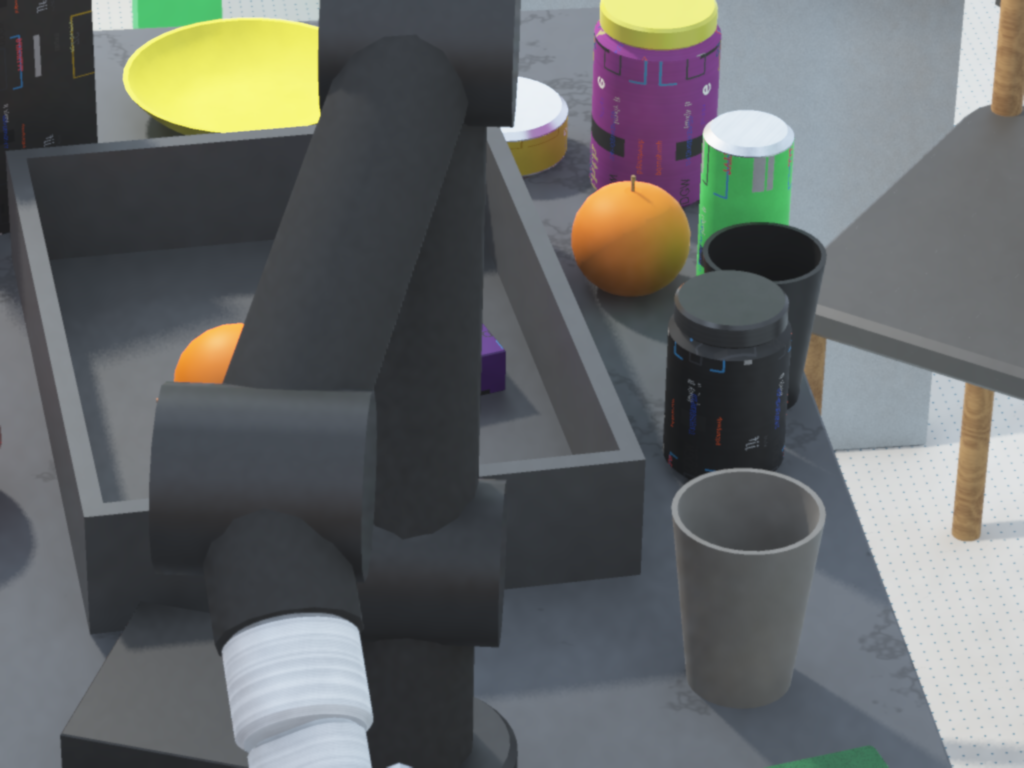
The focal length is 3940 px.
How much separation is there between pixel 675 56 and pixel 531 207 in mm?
157

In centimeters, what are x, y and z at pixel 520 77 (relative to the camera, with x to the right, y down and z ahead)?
(0.6, -19.9, 255.1)

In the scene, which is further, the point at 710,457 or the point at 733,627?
the point at 710,457

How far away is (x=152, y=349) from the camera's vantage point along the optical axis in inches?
91.38

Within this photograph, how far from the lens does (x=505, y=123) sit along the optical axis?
1780 millimetres

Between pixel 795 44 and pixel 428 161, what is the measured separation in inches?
76.55

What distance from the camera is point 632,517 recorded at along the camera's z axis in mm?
2117

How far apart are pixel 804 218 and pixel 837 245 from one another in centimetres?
42.4

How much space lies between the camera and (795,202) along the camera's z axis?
12.220ft

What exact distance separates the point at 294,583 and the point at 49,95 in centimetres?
87.6

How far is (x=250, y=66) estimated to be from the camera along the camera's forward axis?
102.98 inches

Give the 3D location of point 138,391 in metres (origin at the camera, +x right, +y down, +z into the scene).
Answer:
(-0.217, 0.004, 2.282)

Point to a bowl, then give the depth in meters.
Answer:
[228, 76], 2.609 meters

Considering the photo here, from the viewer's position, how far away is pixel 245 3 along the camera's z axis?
4693 mm

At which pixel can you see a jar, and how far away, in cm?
[654,93], 242.4 cm

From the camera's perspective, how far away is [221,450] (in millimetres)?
1606

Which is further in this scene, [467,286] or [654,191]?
[654,191]

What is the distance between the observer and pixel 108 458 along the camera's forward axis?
222.1 centimetres

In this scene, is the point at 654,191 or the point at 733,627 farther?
the point at 654,191
